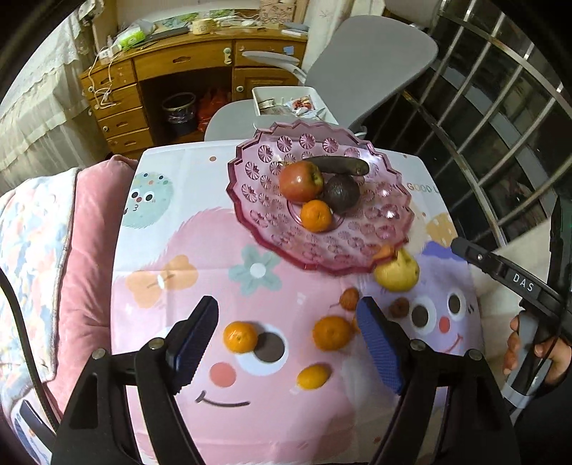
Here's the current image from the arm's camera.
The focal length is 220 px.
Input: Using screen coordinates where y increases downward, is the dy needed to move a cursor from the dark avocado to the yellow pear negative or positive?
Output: positive
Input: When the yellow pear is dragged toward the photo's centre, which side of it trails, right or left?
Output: right
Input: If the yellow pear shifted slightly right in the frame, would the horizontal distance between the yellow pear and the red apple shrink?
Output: no
